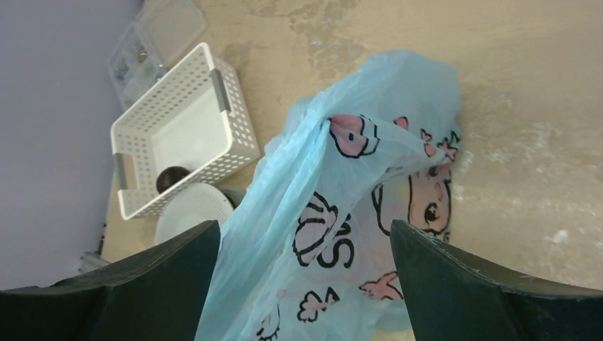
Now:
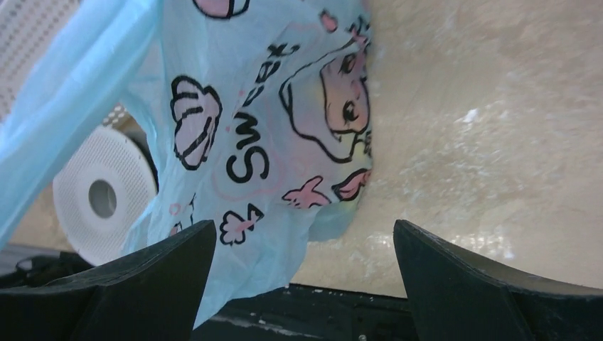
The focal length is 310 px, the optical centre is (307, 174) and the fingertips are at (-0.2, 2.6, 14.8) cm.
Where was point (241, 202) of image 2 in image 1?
[322, 285]
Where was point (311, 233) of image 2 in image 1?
[379, 324]
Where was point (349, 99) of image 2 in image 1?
[432, 201]
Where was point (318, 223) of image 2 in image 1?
[387, 315]
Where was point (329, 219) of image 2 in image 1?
[398, 313]
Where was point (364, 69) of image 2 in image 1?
[449, 173]
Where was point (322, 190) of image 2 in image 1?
[396, 285]
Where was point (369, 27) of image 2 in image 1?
[459, 139]
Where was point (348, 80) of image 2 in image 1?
[433, 182]
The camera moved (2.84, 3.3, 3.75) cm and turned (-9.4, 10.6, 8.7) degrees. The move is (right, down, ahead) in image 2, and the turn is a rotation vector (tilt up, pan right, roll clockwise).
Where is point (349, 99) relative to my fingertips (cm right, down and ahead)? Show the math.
Same point in image 1: (432, 201)
Lens distortion: small
Without the rotation = (432, 201) rotated by (9.4, -10.6, -8.7) degrees = (368, 136)
Disparity in y = 136 - 99 = 37 px
Pixels from centre = 136 - 174 = -38 px
Depth = (focal length × move down - pixels from centre × move ahead) / disparity = (310 × 3.3 - (-38) × 3.75) / 37 = (1023 - (-142.5)) / 37 = 1165.5 / 37 = 31.5 cm
Right of the camera = (x - centre x) × depth / focal length = (349 - 307) × 31.5 / 310 = 4.3 cm
Down from the camera = (y - centre y) × depth / focal length = (99 - 174) × 31.5 / 310 = -7.6 cm
Offset = (right, down, depth) - fingertips = (4.3, -7.6, 31.5) - (-0.2, 2.6, 14.8) = (4.5, -10.2, 16.7) cm
Between the fingers? no
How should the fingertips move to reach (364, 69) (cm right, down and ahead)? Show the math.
Same point in image 1: (449, 173)
Lens distortion: small
Without the rotation = (449, 173) rotated by (9.4, -10.6, -8.7) degrees = (381, 107)
Disparity in y = 107 - 69 = 38 px
Pixels from centre = 107 - 174 = -67 px
Depth = (focal length × move down - pixels from centre × move ahead) / disparity = (310 × 3.3 - (-67) × 3.75) / 38 = (1023 - (-251.25)) / 38 = 1274.25 / 38 = 33.5 cm
Right of the camera = (x - centre x) × depth / focal length = (364 - 307) × 33.5 / 310 = 6.2 cm
Down from the camera = (y - centre y) × depth / focal length = (69 - 174) × 33.5 / 310 = -11.3 cm
Offset = (right, down, depth) - fingertips = (6.2, -11.3, 33.5) - (-0.2, 2.6, 14.8) = (6.4, -13.9, 18.7) cm
Between the fingers? no
